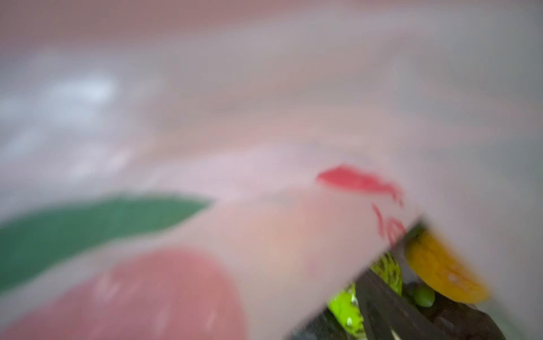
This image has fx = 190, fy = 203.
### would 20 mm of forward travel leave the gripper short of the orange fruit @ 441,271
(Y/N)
Y

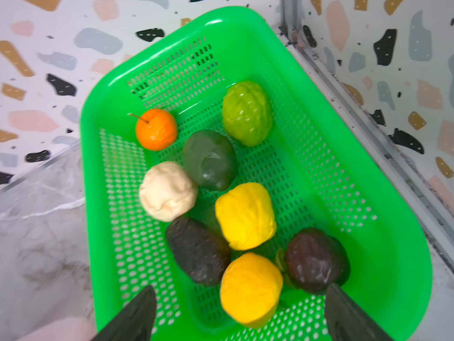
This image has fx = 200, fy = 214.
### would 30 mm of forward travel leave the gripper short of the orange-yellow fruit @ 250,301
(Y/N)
Y

